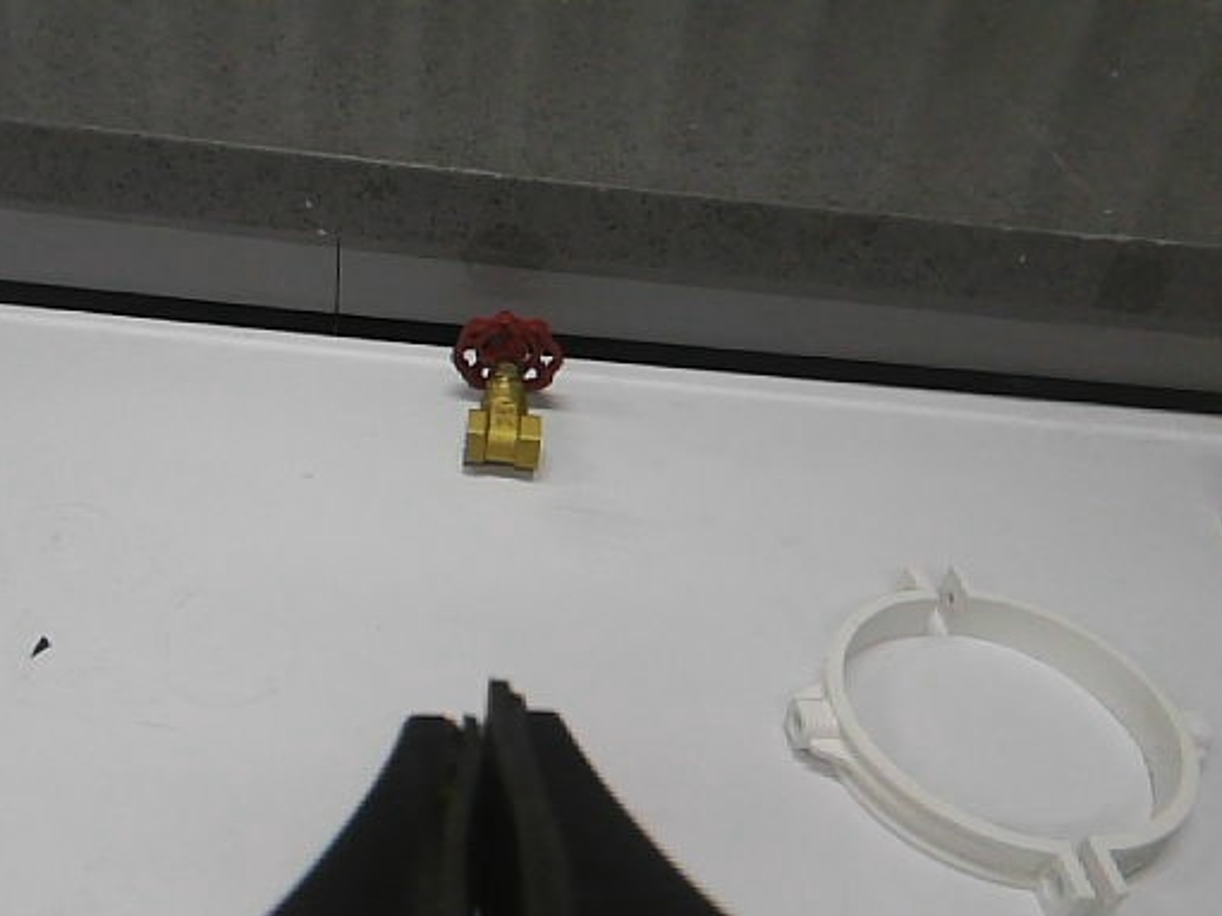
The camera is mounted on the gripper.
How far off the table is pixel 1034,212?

10.0 centimeters

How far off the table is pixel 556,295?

3.3 centimeters

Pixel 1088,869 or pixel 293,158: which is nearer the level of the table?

Pixel 1088,869

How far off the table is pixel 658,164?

9.7 centimeters

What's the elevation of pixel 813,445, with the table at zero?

0.0 centimeters

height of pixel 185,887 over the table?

0.0 centimeters

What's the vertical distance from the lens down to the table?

32.2 centimeters

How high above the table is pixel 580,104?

9.8 centimeters

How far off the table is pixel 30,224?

4.4 centimeters

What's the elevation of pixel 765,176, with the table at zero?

9.7 centimeters

